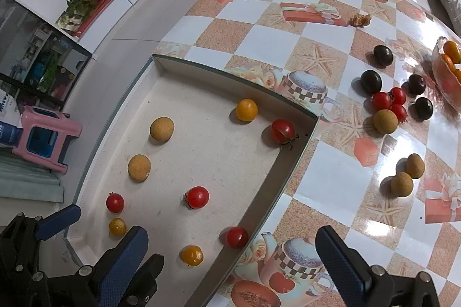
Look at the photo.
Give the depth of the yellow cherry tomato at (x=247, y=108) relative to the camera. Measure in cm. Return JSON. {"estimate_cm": 18.5}
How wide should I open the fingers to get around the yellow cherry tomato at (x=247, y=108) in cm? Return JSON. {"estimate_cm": 2.2}
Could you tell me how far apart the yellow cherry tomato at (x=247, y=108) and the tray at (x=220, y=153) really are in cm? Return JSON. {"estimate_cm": 5.3}
